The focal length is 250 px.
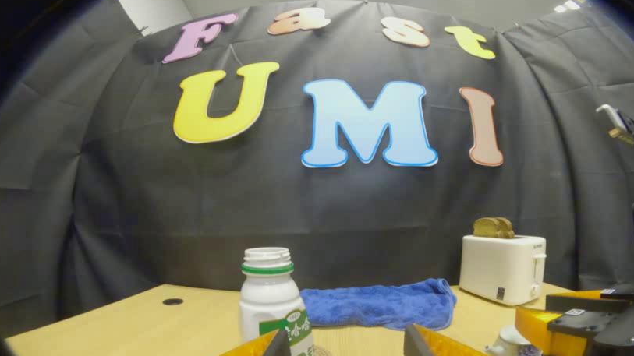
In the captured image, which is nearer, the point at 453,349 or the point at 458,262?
the point at 453,349

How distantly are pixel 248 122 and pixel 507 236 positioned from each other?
0.778 meters

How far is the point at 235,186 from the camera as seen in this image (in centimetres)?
67.6

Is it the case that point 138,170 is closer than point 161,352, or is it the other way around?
point 161,352

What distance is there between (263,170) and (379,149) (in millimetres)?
326

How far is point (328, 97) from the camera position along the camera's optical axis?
2.342 ft

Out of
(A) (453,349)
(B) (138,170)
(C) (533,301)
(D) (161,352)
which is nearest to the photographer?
(A) (453,349)

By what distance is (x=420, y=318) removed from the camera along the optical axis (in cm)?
37.0

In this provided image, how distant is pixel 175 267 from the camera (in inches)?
25.31

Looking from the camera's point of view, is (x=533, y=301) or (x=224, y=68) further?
(x=224, y=68)

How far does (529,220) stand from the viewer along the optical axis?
0.619 m

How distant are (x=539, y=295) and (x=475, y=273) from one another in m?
0.194

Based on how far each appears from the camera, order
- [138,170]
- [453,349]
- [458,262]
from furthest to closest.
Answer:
[138,170]
[458,262]
[453,349]

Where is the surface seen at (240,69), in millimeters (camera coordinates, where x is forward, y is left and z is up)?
(756, 262, 431)

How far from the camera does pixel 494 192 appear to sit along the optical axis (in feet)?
2.115

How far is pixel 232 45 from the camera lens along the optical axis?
789mm

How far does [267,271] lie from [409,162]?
0.589 metres

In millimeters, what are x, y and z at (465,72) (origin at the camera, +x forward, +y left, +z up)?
(735, -526, 484)

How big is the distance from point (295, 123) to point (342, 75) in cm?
23.6

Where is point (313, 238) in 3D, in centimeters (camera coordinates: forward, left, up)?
(63.9, 1.1, -18.1)

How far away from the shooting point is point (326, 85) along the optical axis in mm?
723

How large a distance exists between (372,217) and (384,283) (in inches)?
8.35

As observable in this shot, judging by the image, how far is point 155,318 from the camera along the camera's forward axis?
1.269 feet
